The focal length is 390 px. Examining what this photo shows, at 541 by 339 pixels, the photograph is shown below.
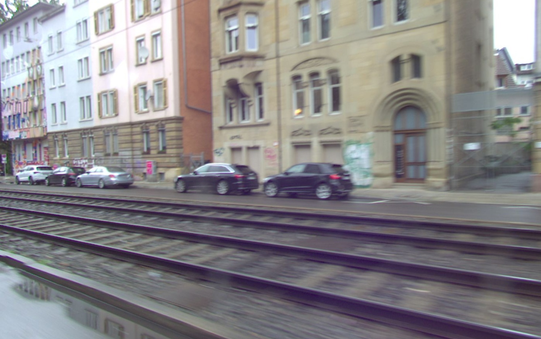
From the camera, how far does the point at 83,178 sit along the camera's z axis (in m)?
25.8

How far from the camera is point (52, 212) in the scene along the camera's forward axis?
10325 mm

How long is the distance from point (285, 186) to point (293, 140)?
4.85 meters

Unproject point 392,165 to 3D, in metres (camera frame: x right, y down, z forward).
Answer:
(5.50, -0.20, 17.53)

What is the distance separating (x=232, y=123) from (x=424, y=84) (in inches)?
431

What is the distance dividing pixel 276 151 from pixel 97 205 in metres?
11.1

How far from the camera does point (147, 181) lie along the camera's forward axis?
25.1 m

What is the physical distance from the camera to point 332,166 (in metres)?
14.9

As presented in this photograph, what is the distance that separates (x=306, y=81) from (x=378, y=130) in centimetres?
451

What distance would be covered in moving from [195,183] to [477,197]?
40.1 feet

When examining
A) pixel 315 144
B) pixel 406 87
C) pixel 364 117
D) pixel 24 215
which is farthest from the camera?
pixel 315 144

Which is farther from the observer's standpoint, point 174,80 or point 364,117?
point 174,80

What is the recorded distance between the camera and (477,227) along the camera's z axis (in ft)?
23.4

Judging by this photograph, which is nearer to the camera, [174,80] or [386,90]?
[386,90]

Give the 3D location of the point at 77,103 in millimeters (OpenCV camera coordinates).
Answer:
(-16810, -5619, 33493)

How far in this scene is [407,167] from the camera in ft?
56.9

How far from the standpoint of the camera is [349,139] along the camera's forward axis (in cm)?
1830

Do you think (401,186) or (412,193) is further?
(401,186)

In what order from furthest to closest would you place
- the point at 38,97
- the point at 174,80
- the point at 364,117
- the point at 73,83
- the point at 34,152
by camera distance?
the point at 34,152
the point at 38,97
the point at 73,83
the point at 174,80
the point at 364,117

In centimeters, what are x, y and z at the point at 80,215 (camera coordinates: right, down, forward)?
(-474, 112, 966)

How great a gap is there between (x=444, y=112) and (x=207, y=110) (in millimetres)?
17393

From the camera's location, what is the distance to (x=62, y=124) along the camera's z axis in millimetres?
35715

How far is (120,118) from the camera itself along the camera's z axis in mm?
29677
